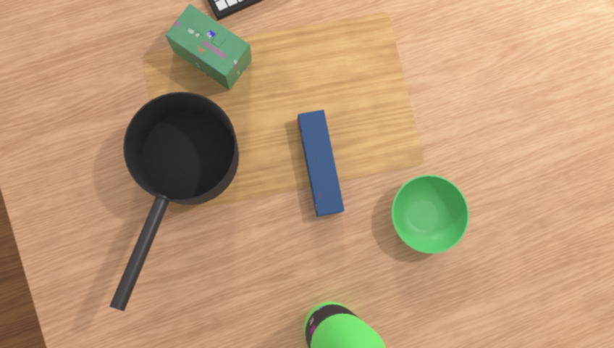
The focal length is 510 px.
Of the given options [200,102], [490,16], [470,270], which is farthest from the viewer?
[490,16]

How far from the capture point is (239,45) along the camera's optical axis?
822 millimetres

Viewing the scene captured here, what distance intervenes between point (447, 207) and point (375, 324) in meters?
0.232

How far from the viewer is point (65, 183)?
847mm

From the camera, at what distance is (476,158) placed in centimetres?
90.0

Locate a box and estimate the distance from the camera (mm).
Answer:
(320,163), 843 mm

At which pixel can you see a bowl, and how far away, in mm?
(430, 214), 876 mm

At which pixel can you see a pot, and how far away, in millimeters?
(175, 164), 858 millimeters

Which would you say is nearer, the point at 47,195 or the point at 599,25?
the point at 47,195

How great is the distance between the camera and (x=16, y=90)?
2.832 ft

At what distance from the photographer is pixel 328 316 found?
69.9 cm

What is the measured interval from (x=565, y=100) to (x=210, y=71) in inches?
25.16

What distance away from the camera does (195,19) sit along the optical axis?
32.39 inches

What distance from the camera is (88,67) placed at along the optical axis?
0.877m

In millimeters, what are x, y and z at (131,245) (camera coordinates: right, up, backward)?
(-290, -118, -840)

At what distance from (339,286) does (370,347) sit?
27.0 cm

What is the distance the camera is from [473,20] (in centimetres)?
93.7

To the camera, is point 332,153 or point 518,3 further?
point 518,3

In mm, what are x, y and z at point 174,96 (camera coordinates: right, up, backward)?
(-208, 120, -794)

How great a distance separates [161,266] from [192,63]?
34.7cm
